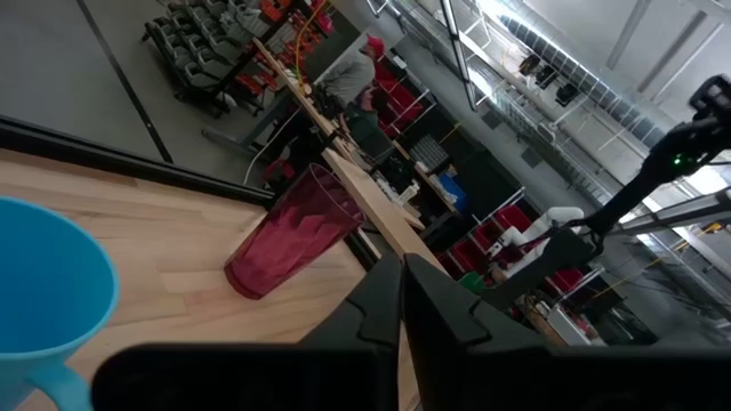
**Question:** Tracing a straight line with your finger from the blue mug toward the red tumbler, do you move left or right?
[A] left
[B] right
**Answer:** [B]

**Question:** If the gripper ignored the item closer to the image's top edge, which of the red tumbler or the blue mug would it pick?
[A] the red tumbler
[B] the blue mug
**Answer:** [B]

**Question:** If someone wrongly assumed the red tumbler and the blue mug were equally far from the camera, would they underestimate or overestimate how big the red tumbler is compared with the blue mug?
[A] overestimate
[B] underestimate
**Answer:** [B]

**Question:** Suppose you stand behind the camera facing the same way. Which shoulder, right or left, is the blue mug closer to?
[A] right
[B] left
**Answer:** [B]

**Question:** If a loop walks image rows from top to bottom, which of the red tumbler or the blue mug does it hit first?
[A] the red tumbler
[B] the blue mug
**Answer:** [A]

